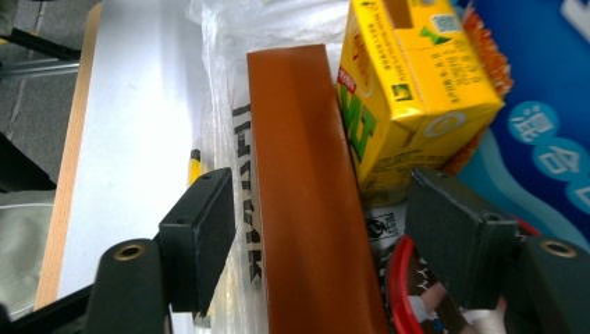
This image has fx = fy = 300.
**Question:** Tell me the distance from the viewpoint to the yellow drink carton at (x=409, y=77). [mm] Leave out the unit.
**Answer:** 107

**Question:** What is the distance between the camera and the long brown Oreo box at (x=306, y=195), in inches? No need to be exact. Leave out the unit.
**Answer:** 6

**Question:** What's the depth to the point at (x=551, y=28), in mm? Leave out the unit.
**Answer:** 96

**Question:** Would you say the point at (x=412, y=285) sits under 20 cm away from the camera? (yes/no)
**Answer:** yes

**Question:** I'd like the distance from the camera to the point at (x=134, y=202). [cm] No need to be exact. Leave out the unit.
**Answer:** 20

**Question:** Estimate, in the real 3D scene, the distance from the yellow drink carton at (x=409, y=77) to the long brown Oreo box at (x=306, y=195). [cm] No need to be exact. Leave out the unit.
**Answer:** 7

